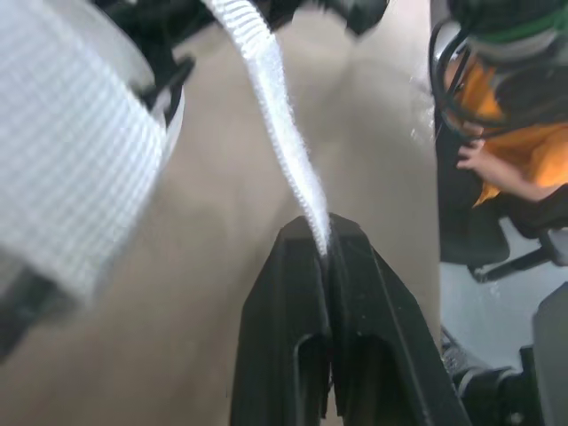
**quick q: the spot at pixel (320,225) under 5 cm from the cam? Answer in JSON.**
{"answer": false}

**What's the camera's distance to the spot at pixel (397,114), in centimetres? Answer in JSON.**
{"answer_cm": 26.9}

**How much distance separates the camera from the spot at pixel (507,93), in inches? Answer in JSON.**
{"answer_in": 9.1}

